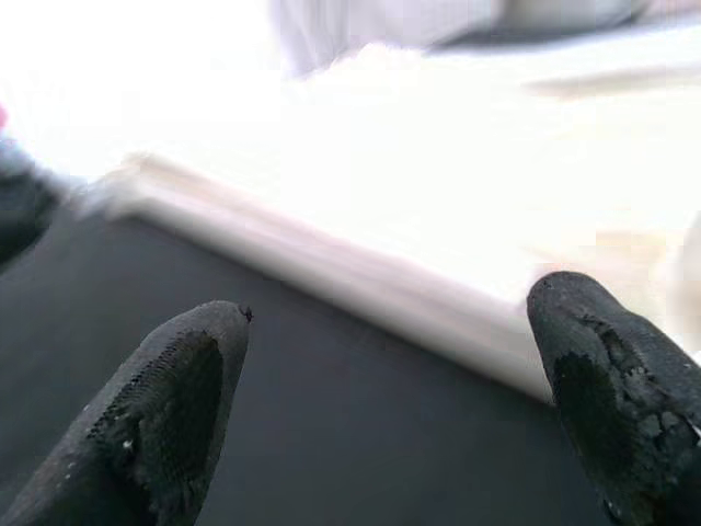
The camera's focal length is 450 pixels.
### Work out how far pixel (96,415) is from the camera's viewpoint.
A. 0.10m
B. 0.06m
B

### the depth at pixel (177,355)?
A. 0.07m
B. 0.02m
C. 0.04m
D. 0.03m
A

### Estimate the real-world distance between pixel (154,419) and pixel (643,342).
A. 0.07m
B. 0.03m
A

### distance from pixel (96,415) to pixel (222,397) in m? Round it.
0.02m

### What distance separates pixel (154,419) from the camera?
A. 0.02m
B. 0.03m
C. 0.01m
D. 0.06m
D

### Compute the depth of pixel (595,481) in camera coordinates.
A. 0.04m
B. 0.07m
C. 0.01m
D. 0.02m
B

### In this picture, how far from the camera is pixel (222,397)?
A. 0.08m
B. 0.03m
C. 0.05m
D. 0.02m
A

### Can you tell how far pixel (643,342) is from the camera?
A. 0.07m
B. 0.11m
A

